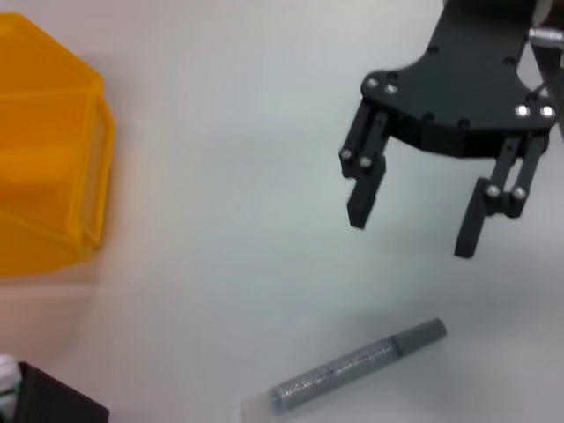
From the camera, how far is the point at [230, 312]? 0.349 meters.
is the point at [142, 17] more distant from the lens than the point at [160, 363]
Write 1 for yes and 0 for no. 1
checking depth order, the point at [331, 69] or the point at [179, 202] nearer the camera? The point at [179, 202].
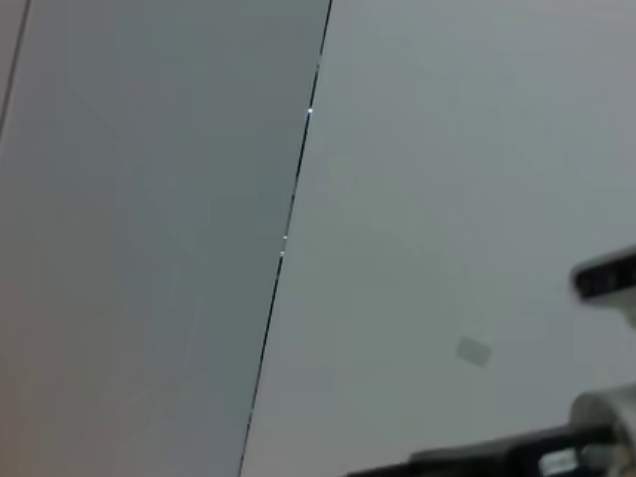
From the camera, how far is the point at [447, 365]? 0.849 meters.
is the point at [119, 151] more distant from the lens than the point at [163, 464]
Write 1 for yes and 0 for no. 0
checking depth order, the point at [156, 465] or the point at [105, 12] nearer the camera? The point at [105, 12].
